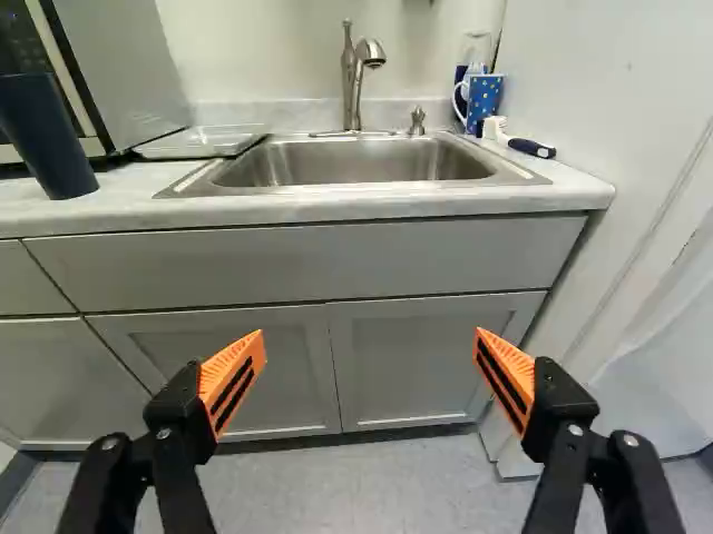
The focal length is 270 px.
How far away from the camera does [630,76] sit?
38.2 centimetres

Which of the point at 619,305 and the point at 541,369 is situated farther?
the point at 619,305

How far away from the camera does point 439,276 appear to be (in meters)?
0.483

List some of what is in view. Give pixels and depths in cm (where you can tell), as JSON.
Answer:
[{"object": "steel sink", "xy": [357, 164], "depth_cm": 80.1}, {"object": "blue patterned mug", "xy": [481, 99], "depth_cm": 71.6}, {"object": "faucet", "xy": [357, 72], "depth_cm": 65.6}, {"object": "clear shallow tray", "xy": [203, 140]}, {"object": "brush", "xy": [523, 144], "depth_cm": 58.7}]

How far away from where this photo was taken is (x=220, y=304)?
0.481 m

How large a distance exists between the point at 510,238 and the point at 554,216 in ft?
0.240

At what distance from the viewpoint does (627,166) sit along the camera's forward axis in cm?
39.7

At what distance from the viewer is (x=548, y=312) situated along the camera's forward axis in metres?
0.576

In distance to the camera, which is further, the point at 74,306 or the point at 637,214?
the point at 74,306

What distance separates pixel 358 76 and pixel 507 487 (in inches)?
47.06

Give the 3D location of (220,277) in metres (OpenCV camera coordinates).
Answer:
(-0.251, -0.004, 0.453)

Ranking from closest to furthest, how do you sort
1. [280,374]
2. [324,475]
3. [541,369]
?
[541,369] → [280,374] → [324,475]

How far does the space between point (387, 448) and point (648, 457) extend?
892 millimetres

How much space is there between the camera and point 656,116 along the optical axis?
35.0cm

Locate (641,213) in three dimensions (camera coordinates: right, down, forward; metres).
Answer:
(0.402, -0.098, 0.381)

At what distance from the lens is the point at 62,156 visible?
386mm

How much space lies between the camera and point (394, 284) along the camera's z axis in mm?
486

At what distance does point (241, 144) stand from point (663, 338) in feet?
2.867
